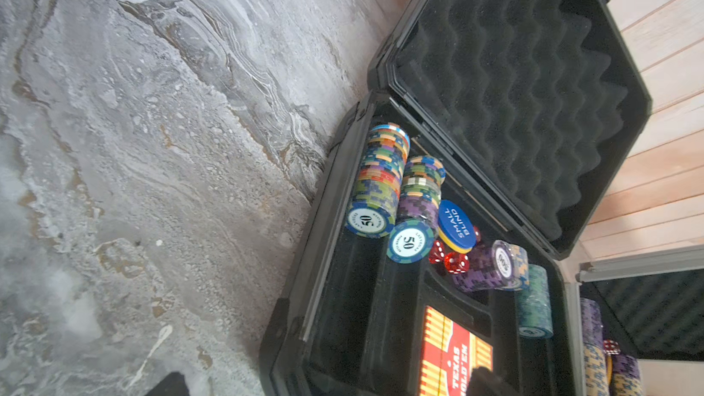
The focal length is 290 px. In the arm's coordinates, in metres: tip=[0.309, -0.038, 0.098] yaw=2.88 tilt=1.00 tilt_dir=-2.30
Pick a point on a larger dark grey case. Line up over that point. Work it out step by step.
Larger dark grey case: at (326, 268)
Going straight down, the gripper lands at: (240, 367)
Error right in the image ≈ 0.024 m
Error up in the image ≈ 0.046 m
Image right, in the arm's axes = (cos(yaw), sin(yaw)) = (cos(2.88), sin(2.88)) = (-0.966, 0.259)
Image up, in the arm's axes = (-sin(yaw), cos(yaw)) = (-0.259, -0.966)
Move = error right × image right + error up × image up = 0.024 × (-0.966, 0.259) + 0.046 × (-0.259, -0.966) = (-0.035, -0.038) m
Goal = tip + move = (0.309, -0.038) + (-0.035, -0.038) = (0.274, -0.076) m
Length of the move = √((-0.035)² + (-0.038)²) = 0.052 m
Lined up to begin with (within 0.02 m)? 0.052 ≥ 0.02, so no
